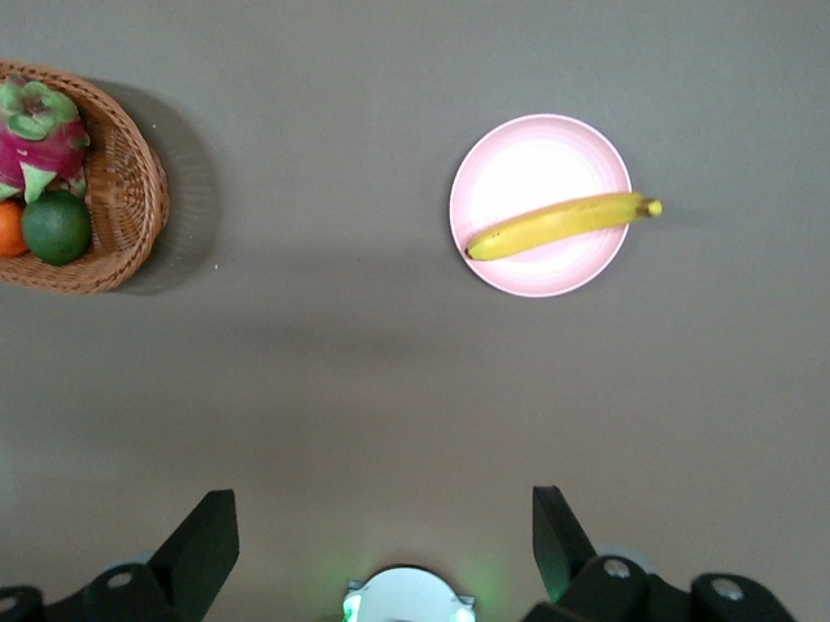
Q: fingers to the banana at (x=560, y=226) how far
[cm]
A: Around 41.9 cm, I'd say.
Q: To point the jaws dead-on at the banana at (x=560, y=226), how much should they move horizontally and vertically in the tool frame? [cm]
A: The gripper should go 16.3 cm to the right and 10.8 cm up.
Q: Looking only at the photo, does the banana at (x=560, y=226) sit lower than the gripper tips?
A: No.
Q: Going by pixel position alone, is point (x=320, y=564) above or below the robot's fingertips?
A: In the picture, point (x=320, y=564) is below the robot's fingertips.
